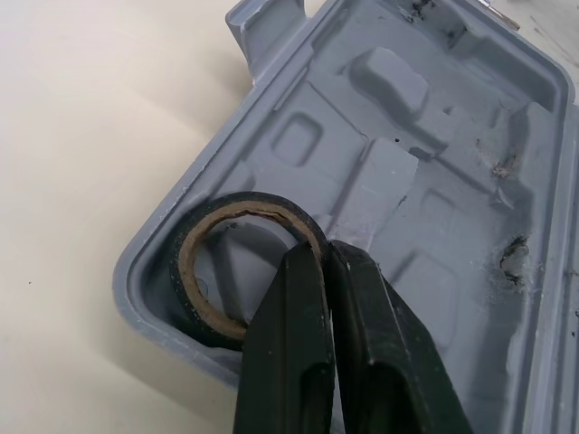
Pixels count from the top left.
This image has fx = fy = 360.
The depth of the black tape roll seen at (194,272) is 9 cm.
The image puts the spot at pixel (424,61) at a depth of 17 cm.
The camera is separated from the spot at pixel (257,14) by 11 cm.
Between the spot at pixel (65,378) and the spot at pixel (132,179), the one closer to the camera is the spot at pixel (65,378).
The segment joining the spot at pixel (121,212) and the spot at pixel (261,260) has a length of 4 cm.
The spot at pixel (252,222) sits 10 cm from the camera.
